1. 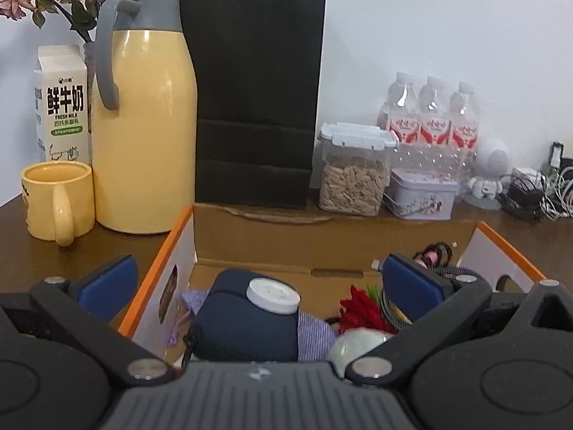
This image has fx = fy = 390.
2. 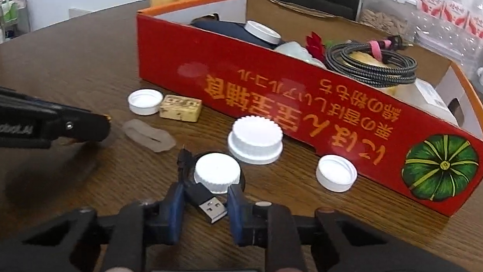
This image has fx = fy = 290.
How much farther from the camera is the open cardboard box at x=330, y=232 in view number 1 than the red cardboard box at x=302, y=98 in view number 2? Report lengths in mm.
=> 197 mm
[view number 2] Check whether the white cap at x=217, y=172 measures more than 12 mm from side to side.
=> Yes
